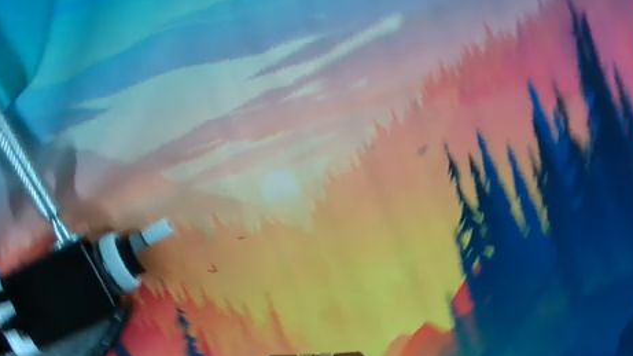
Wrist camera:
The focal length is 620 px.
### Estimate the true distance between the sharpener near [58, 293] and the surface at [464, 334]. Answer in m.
0.261 m

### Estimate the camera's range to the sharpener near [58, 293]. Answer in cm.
34.2 cm

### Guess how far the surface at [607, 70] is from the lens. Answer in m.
0.416 m

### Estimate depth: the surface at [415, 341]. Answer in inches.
16.6 in

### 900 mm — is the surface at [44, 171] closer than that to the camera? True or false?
True

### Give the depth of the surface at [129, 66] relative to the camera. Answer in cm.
37.8 cm

